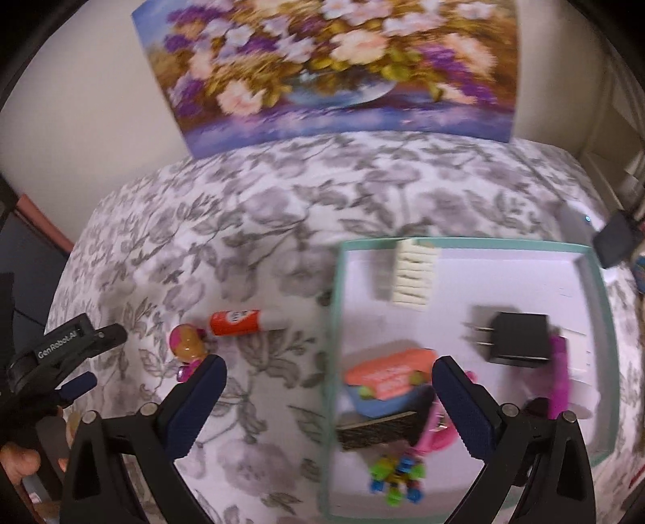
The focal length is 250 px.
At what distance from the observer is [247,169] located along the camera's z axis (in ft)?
1.13

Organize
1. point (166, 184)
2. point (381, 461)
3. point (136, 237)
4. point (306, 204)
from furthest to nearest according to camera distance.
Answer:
point (166, 184)
point (136, 237)
point (306, 204)
point (381, 461)

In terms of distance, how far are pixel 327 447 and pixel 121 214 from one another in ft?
2.02

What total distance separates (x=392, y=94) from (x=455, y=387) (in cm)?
37.3

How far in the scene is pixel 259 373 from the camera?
0.21 metres

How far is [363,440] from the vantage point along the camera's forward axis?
0.15 metres

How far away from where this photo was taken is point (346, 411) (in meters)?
0.18

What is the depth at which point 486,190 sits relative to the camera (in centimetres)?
24.0

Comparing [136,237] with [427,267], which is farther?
[136,237]

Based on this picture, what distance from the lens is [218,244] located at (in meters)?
0.28

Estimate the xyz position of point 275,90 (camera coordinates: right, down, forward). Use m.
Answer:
(-0.079, -0.299, 0.291)

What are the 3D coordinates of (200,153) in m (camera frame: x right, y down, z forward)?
(-0.252, -0.260, 0.398)

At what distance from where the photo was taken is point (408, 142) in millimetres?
306

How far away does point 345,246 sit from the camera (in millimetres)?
214

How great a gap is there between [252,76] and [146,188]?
0.35 meters

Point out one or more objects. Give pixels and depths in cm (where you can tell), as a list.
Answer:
- teal-rimmed white box (464, 242): 19.6 cm
- flower painting (335, 69)
- pup (188, 348): 19.7 cm
- glue stick (242, 321): 21.0 cm
- black plug adapter (518, 337): 14.6 cm
- dark block (377, 433): 15.2 cm

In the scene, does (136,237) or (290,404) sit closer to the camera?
(290,404)

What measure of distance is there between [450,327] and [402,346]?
0.05m
